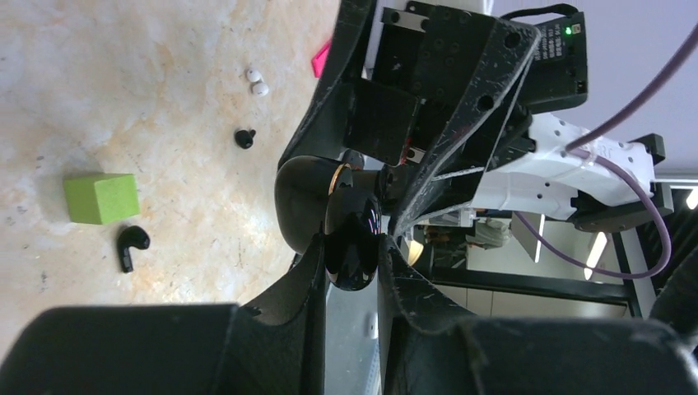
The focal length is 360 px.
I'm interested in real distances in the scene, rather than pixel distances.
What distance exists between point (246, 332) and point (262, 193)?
0.359 m

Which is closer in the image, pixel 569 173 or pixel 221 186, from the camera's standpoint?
pixel 221 186

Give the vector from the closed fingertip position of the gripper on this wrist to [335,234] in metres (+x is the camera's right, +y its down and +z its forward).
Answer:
(-0.007, -0.006, -0.022)

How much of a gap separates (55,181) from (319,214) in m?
0.164

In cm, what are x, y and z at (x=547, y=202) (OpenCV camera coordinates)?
(25.9, 0.7, 47.4)

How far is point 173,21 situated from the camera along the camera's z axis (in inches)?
10.42

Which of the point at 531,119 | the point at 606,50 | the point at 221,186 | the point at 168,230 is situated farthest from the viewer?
the point at 606,50

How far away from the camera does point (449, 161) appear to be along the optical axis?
0.642ft

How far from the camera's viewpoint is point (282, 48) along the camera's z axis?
412mm

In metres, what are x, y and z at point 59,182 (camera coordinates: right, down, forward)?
(-0.166, -0.009, 0.197)

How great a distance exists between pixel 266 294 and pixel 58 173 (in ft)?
0.602

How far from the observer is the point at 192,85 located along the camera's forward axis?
11.27 inches

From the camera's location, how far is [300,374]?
0.064 meters

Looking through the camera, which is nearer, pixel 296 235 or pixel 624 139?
pixel 296 235

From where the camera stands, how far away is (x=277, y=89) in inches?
15.97

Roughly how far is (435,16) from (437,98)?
0.046 meters

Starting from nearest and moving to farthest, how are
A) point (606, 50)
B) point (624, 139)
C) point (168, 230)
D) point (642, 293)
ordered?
point (168, 230)
point (606, 50)
point (624, 139)
point (642, 293)

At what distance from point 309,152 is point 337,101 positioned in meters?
0.037

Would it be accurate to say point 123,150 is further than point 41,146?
Yes

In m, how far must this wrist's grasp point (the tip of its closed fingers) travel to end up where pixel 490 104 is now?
0.100

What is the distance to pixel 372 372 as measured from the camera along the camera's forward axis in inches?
32.02

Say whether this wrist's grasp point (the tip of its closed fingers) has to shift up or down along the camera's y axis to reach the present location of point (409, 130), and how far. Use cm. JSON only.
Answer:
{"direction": "up", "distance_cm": 6.2}

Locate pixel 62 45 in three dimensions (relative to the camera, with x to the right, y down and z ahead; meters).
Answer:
(-0.163, -0.084, 0.196)

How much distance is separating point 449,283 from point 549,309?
4.118ft

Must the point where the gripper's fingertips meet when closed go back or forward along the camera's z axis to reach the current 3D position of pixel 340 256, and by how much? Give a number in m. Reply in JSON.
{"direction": "back", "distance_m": 0.020}

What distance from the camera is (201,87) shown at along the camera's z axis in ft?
0.969

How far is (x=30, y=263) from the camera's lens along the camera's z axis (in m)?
0.186
